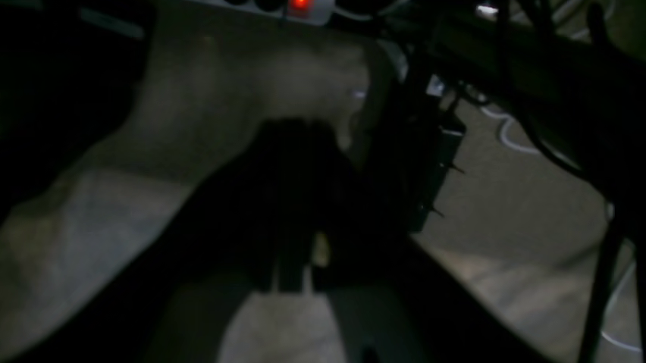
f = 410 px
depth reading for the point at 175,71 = 38 centimeters.
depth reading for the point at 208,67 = 38 centimeters.
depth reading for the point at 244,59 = 38 centimeters.
